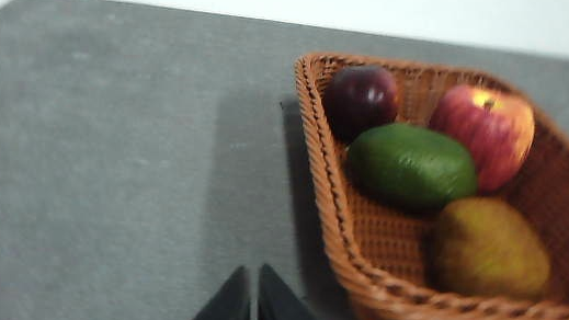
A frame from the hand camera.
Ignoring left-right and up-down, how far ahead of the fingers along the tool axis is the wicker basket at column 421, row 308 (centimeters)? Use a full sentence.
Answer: Only counting the approach direction, the wicker basket at column 421, row 308 is forward of the fingertip plane by 6.4 cm.
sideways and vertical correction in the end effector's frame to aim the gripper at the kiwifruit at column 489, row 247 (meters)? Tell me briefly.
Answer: Move 0.119 m to the right and 0.060 m down.
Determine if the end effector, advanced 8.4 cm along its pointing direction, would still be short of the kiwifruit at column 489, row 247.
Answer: Yes
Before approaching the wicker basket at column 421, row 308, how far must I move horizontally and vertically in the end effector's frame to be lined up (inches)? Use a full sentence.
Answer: Move the gripper 2.6 in to the right and 2.2 in down.
